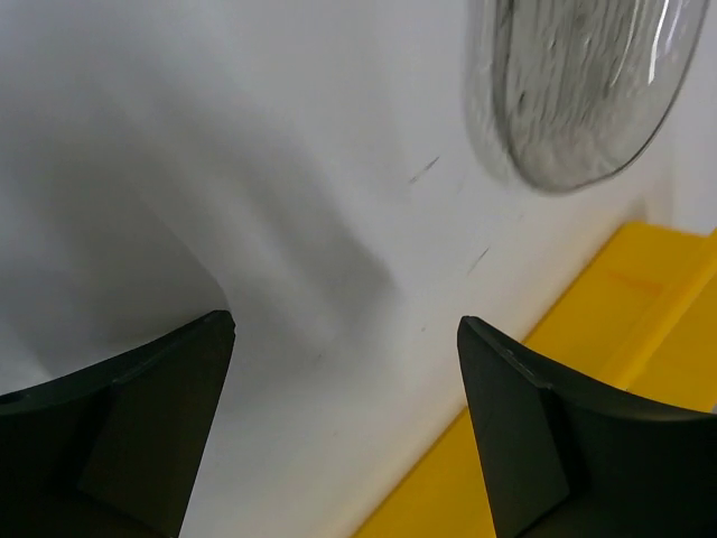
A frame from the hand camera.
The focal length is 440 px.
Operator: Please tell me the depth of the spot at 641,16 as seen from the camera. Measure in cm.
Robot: ~21.1 centimeters
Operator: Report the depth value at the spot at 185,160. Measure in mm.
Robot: ~125 millimeters
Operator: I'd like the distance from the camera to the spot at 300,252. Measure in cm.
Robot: ~15.7 centimeters
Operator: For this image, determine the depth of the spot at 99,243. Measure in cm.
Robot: ~12.1 centimeters
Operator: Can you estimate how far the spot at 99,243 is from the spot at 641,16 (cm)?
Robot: ~25.6 centimeters
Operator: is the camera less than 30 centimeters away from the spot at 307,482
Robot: yes
